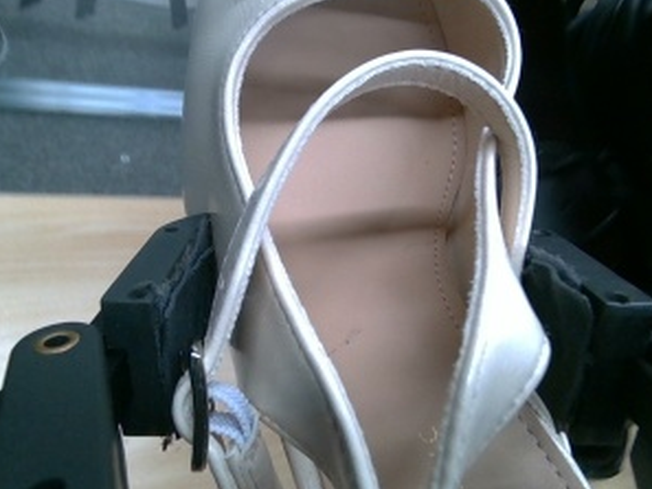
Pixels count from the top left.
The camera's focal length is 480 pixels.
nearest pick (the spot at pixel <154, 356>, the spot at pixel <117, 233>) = spot at pixel <154, 356>
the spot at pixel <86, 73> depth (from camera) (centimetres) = 121.0
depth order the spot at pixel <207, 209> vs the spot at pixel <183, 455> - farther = spot at pixel <183, 455>
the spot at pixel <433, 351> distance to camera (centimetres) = 11.9
